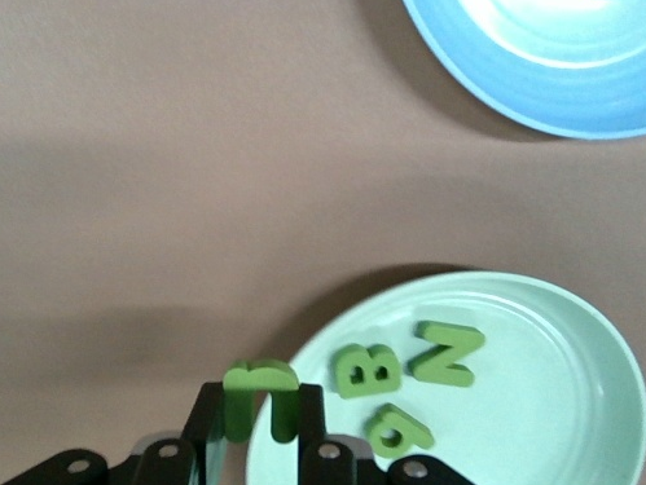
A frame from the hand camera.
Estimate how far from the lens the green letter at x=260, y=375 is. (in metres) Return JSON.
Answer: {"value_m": 0.145}
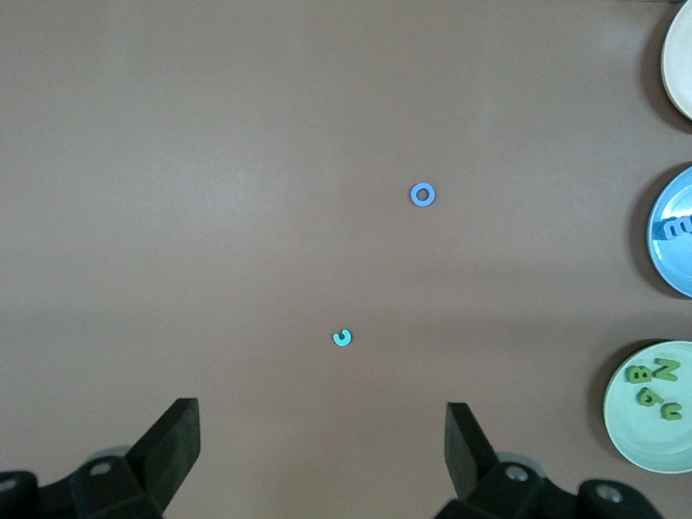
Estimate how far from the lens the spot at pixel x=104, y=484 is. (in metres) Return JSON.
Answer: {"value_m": 0.098}
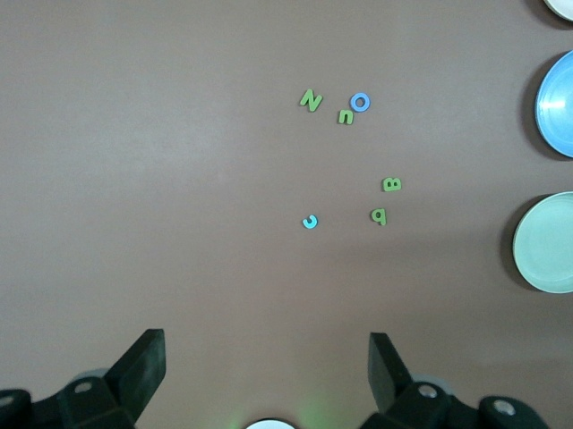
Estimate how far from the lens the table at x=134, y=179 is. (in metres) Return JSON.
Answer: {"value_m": 0.637}
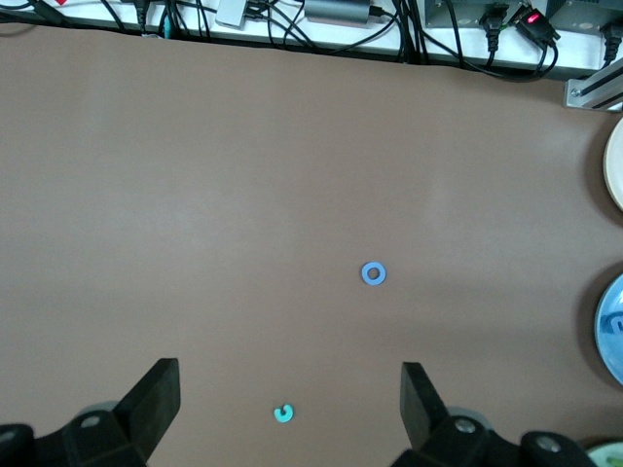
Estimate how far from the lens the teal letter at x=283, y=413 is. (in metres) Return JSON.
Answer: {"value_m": 0.534}
